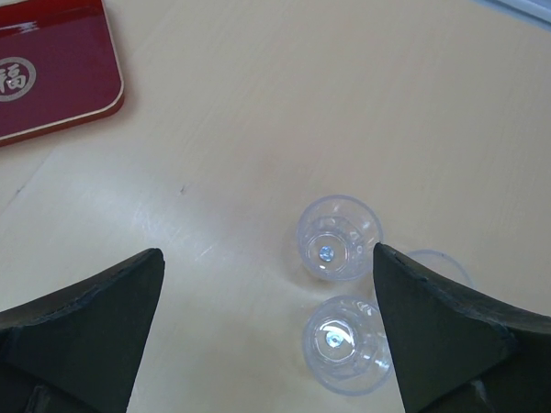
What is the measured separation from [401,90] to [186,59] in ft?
0.769

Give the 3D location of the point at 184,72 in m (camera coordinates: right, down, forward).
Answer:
(-0.098, -0.143, 0.390)

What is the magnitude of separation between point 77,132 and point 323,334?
308mm

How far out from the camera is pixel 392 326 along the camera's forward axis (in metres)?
0.123

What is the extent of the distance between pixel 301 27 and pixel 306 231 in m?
0.239

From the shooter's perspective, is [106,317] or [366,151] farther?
[366,151]

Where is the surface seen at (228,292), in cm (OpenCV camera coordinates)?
(-4.1, 7.5, 31.8)

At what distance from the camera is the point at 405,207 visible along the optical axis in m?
0.343

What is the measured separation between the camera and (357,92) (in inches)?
15.10

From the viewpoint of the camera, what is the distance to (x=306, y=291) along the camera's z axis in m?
0.318

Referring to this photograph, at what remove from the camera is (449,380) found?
0.082 metres

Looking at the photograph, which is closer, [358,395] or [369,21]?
[358,395]

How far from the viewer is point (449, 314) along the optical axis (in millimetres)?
81

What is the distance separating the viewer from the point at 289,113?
1.230 ft

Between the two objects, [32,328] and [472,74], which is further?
[472,74]

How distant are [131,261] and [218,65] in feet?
1.045

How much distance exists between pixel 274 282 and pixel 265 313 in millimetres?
28

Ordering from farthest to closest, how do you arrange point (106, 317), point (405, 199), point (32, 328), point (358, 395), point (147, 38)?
point (147, 38)
point (405, 199)
point (358, 395)
point (106, 317)
point (32, 328)

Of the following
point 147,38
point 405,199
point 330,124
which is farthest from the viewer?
point 147,38

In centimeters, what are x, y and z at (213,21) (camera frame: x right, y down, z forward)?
(-7.1, -21.1, 41.3)

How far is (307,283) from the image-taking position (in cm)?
32.0

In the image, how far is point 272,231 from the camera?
33.5cm

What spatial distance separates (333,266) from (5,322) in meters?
0.272
